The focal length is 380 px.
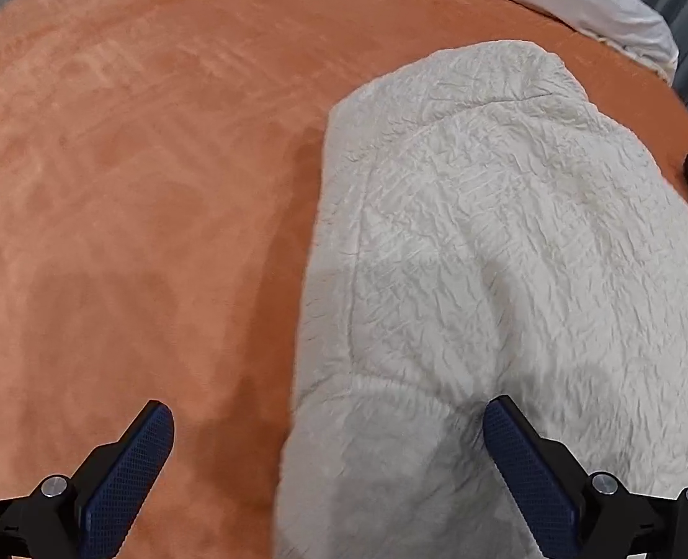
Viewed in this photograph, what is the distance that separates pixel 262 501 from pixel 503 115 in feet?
0.741

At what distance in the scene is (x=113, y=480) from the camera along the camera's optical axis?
67 millimetres

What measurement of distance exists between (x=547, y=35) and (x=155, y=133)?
29.97 inches

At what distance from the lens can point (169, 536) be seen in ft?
0.489

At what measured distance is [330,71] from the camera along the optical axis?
1.111ft

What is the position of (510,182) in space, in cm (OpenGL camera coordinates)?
(7.3, 4.3, -15.3)

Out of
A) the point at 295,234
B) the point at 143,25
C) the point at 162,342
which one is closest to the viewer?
the point at 162,342

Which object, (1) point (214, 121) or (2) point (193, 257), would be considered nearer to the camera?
(2) point (193, 257)

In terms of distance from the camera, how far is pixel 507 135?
0.531ft

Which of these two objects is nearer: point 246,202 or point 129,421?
point 129,421

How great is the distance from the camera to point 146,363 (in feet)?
0.612

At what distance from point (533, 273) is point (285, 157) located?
0.200 metres

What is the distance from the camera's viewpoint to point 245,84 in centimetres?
30.8

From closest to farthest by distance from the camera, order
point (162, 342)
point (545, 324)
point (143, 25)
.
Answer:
point (545, 324) → point (162, 342) → point (143, 25)

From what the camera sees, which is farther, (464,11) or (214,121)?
(464,11)

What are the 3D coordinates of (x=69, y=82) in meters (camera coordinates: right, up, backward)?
(-0.280, 0.210, -0.284)

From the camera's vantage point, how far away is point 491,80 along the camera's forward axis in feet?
0.568

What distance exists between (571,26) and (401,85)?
90.8cm

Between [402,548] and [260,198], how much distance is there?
0.219 meters

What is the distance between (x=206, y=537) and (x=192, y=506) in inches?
0.72

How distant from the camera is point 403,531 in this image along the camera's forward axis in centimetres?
10.0

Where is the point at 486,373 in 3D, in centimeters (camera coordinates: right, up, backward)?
(4.8, -3.1, -12.1)

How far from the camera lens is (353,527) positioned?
101 millimetres
